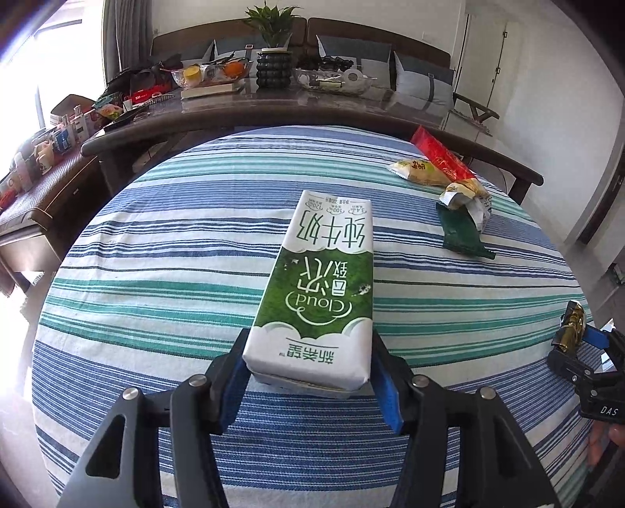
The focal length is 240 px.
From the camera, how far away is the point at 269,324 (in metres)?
0.092

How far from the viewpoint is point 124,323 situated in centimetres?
11.8

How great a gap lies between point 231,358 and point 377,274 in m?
0.114

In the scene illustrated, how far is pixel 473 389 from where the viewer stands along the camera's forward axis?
0.360 feet

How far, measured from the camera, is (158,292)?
0.137m

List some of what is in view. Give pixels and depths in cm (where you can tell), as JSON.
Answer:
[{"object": "striped tablecloth", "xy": [156, 296], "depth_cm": 13.5}, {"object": "long dark table", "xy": [312, 113], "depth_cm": 36.9}, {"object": "cluttered bench", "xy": [39, 167]}]

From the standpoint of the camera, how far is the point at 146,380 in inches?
3.93

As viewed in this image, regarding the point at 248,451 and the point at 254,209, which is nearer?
the point at 248,451

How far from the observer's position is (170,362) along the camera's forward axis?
110 millimetres

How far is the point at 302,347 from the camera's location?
0.087m

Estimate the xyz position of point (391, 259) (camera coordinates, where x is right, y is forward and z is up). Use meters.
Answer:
(0.063, 0.174, 0.008)

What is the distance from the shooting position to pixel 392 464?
0.084 metres

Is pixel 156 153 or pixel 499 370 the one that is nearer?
pixel 499 370

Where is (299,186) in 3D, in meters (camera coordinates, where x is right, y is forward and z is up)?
(-0.009, 0.229, 0.083)

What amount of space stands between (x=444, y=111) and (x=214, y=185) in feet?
3.391

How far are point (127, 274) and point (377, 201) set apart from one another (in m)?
0.232

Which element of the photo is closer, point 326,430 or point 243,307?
point 326,430

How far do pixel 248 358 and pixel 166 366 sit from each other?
0.063 meters
